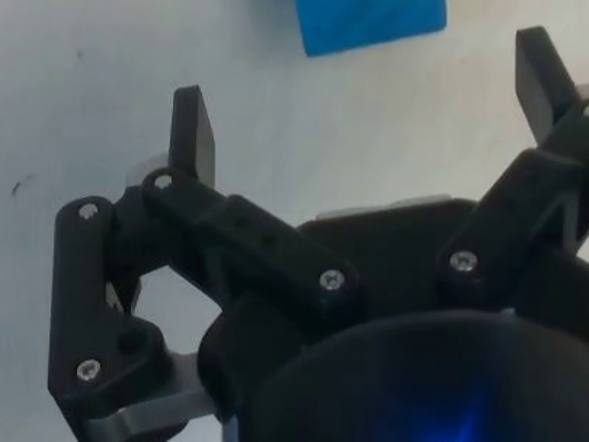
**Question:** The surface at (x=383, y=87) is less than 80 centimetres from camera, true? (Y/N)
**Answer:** Y

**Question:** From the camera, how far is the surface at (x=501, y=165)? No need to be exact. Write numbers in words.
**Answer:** forty centimetres

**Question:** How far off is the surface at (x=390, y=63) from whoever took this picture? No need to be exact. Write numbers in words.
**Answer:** thirty-six centimetres

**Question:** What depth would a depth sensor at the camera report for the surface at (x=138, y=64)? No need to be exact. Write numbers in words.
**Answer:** thirty-five centimetres

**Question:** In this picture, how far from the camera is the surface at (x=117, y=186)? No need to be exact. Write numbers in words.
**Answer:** thirty-nine centimetres

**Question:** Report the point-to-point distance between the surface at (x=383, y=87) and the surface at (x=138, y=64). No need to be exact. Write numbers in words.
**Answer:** ten centimetres

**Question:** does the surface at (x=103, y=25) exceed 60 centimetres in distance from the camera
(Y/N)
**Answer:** N

